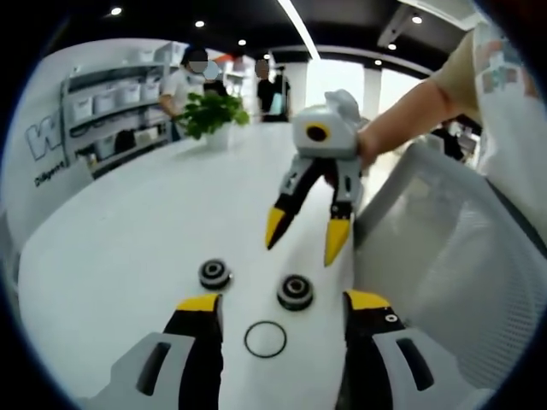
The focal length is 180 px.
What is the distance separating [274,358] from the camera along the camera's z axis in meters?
0.136

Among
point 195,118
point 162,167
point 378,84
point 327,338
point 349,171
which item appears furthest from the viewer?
point 378,84

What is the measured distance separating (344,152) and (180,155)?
806mm

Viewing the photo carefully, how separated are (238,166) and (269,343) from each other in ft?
1.734

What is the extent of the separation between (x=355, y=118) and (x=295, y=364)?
0.269 m

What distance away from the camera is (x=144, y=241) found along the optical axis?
0.878 feet

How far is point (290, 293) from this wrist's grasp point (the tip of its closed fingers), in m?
0.077

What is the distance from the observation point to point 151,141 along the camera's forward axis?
1798 millimetres

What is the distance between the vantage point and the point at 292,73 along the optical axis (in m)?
4.040

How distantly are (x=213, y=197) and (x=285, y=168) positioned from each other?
25.4cm

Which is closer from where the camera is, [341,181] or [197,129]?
[341,181]

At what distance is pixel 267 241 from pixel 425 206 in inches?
9.02

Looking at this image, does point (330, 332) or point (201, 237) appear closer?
point (330, 332)

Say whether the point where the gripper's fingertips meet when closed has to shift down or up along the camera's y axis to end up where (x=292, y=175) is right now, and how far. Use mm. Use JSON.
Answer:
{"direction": "up", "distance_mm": 103}

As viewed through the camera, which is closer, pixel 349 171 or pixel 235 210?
pixel 349 171

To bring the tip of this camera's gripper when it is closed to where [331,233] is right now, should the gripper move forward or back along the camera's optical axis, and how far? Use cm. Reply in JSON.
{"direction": "forward", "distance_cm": 6.2}

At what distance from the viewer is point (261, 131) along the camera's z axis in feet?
4.088

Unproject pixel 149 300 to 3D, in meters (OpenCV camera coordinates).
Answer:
(-0.172, 0.119, 0.174)

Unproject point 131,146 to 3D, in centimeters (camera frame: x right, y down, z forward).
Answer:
(-172.9, -74.6, 150.0)

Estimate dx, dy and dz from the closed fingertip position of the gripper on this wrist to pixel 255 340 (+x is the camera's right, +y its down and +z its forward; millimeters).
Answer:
(-29, 77, 37)

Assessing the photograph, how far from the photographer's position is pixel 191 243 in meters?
0.274

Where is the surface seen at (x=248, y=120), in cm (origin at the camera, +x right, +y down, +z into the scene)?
(-15.1, -43.4, 79.7)

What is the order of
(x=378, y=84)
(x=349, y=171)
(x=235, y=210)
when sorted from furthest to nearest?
1. (x=378, y=84)
2. (x=235, y=210)
3. (x=349, y=171)

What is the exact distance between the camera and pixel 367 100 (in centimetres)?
393.0

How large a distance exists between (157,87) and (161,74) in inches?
19.60

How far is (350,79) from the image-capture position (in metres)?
3.752

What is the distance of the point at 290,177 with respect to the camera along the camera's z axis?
232 millimetres
